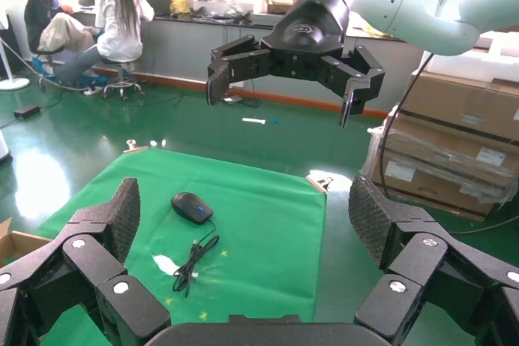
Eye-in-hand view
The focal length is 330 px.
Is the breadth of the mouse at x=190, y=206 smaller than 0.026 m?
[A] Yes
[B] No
B
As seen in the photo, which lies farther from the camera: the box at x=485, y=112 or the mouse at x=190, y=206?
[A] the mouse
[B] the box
B
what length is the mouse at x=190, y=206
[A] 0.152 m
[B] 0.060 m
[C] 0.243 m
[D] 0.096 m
D
